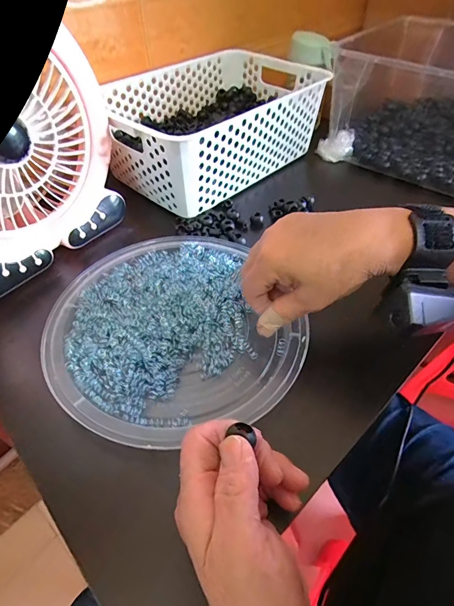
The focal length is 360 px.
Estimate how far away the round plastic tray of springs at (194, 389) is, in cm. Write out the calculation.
Endpoints: (40, 342), (309, 342)
True size ≈ 25.7 cm
Size in the image = 309 - 40 = 269 px
Depth = focal length × true size / size in the image = 360 × 25.7 / 269 = 34.4 cm
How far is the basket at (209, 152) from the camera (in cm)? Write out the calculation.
Endpoints: (111, 139), (332, 76)
True size ≈ 33.4 cm
Size in the image = √((332 - 111)² + (139 - 76)²) = 230 px
Depth = focal length × true size / size in the image = 360 × 33.4 / 230 = 52.3 cm
